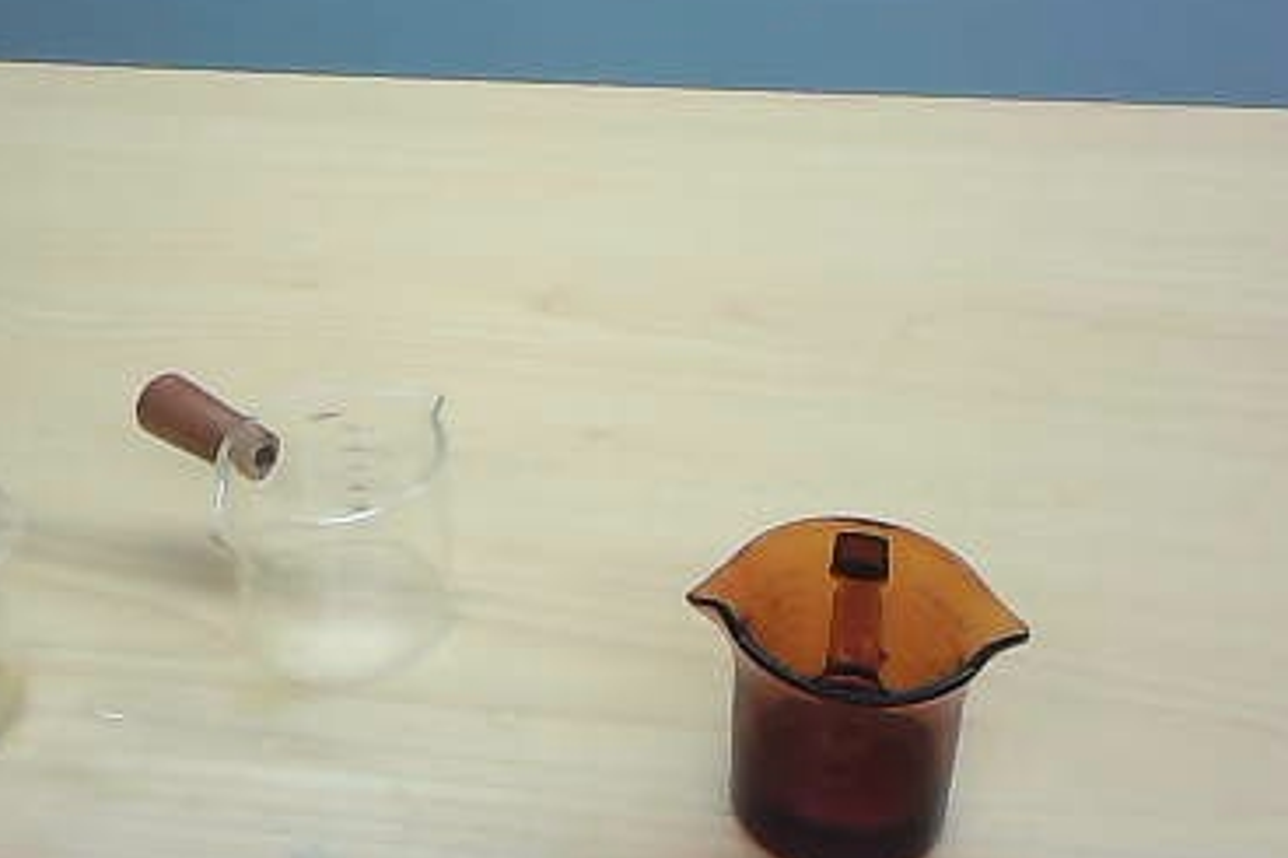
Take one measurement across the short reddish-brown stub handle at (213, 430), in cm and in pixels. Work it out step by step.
True size ≈ 4.7 cm
Edges: (138, 392), (279, 463)
Size in pixels = √((279 - 138)² + (463 - 392)²) = 158 px
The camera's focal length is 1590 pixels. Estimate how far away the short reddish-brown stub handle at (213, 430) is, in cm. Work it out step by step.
Distance = focal length · true size / size in pixels = 1590 · 4.7 / 158 = 47.3 cm
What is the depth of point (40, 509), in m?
0.49
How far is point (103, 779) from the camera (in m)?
0.40
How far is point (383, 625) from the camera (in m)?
0.43
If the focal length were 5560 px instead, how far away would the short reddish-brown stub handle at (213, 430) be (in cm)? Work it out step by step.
Distance = focal length · true size / size in pixels = 5560 · 4.7 / 158 = 165.4 cm
